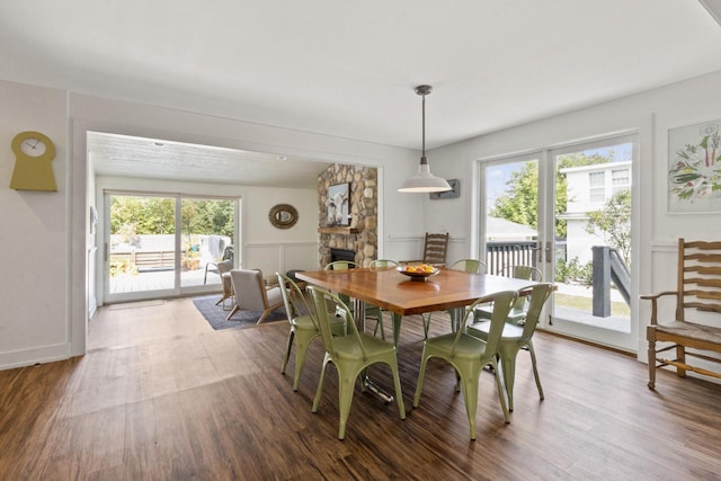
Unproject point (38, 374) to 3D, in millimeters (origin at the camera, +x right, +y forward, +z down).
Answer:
(-2535, 2744, 1057)

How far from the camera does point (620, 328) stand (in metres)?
3.34

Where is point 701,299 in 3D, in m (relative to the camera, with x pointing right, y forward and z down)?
(2.64, 2.70, 0.45)

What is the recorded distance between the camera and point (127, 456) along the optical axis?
5.84ft

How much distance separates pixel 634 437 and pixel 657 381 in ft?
3.44

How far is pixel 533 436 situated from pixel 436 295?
0.93m

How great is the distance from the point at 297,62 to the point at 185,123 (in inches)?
64.6

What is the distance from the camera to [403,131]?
14.2ft

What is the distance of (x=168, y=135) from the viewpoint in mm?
3432

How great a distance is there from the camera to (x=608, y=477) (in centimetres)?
163

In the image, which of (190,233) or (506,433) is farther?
(190,233)

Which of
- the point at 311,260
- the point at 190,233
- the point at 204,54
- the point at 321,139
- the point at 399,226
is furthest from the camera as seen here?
the point at 311,260

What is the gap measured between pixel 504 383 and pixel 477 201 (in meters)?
2.82

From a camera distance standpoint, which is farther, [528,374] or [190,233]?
[190,233]

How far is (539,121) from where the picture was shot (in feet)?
12.7

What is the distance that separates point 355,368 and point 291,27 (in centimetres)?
206

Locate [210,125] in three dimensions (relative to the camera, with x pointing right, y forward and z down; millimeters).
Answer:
(-1577, 3650, -1205)

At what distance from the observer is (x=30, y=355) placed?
295 centimetres

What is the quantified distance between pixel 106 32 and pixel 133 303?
4709mm

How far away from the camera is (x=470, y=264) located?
3727 mm

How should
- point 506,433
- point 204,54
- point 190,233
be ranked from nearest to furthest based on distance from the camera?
point 506,433
point 204,54
point 190,233

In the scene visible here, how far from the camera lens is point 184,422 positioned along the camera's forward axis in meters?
2.09

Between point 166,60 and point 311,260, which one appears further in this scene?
point 311,260
